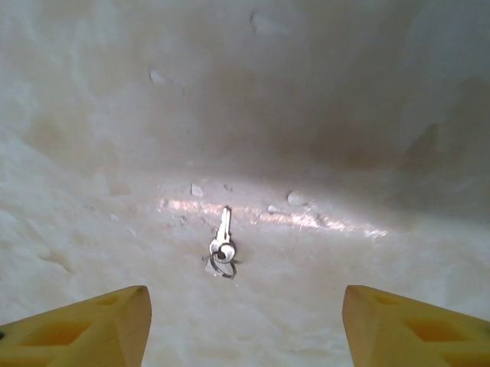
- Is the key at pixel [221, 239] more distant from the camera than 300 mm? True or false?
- false
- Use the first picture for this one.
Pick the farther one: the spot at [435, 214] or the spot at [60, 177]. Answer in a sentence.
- The spot at [60, 177], it's more distant.
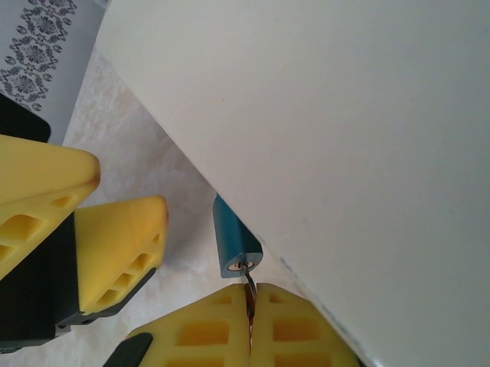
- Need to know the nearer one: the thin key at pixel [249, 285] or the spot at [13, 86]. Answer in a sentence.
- It looks like the thin key at pixel [249, 285] is nearer.
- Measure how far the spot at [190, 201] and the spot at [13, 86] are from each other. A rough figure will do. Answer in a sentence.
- I get 507 mm.
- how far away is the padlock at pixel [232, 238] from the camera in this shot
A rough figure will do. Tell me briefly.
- Roughly 89 mm from the viewpoint.
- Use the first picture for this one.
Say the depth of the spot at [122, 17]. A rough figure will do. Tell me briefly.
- Maybe 130 mm.
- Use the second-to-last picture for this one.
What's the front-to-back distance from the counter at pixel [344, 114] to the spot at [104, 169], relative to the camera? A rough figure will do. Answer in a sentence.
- It's 40 mm farther away.
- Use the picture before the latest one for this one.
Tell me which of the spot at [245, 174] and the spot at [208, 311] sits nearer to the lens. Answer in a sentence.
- It looks like the spot at [245, 174] is nearer.
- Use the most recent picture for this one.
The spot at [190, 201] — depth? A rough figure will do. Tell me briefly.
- About 208 mm from the camera.
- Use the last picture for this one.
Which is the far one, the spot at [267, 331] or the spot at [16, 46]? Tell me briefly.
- The spot at [16, 46].
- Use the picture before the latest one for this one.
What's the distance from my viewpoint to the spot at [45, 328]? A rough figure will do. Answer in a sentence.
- Its depth is about 68 mm.
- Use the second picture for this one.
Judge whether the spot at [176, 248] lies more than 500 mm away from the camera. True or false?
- false
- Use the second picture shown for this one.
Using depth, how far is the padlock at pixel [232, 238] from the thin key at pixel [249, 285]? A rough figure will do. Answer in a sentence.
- They're about 14 mm apart.
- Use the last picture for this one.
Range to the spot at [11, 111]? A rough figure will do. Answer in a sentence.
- The camera is 171 mm from the spot at [11, 111].
